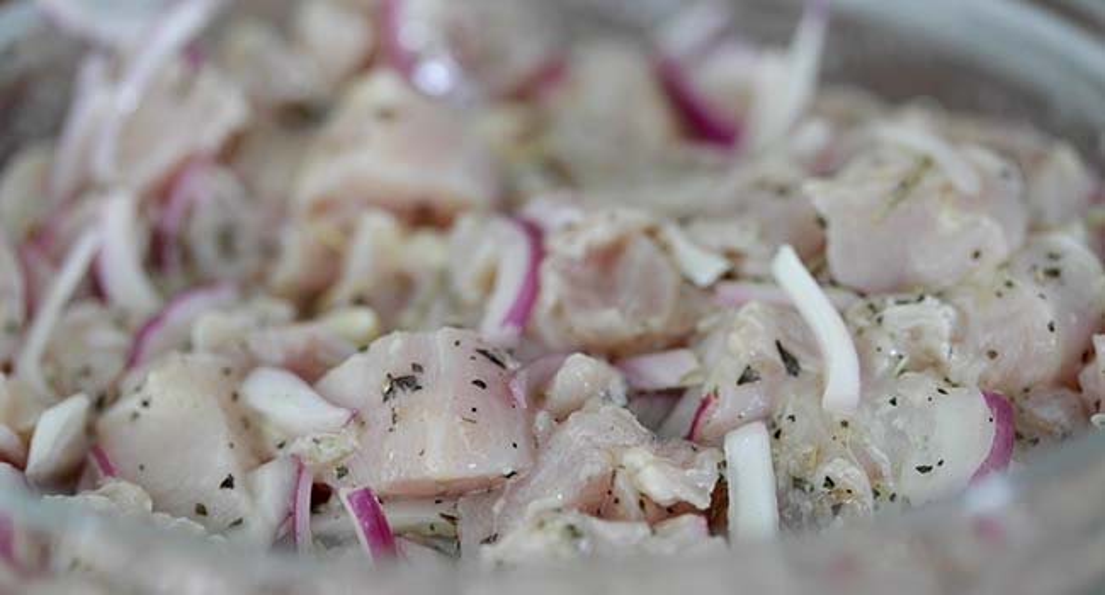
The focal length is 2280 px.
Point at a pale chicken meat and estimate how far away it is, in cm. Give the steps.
Location: (432, 415)
Edge pixels: (320, 379), (532, 446)
Span in pixels = sqrt((532 - 320)^2 + (446 - 379)^2) = 222 px
Actual span: about 3.2 cm
Distance from the camera = focal length * actual span / span in pixels = 2280 * 3.2 / 222 = 32.9 cm
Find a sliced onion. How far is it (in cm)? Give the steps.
Location: (821, 332)
Edge pixels: (784, 245), (854, 410)
Span in pixels = sqrt((854 - 784)^2 + (410 - 245)^2) = 179 px
Actual span: about 2.6 cm
Distance from the camera = focal length * actual span / span in pixels = 2280 * 2.6 / 179 = 33.1 cm
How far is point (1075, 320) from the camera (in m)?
0.342
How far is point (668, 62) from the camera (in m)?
0.466
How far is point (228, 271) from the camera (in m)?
0.407
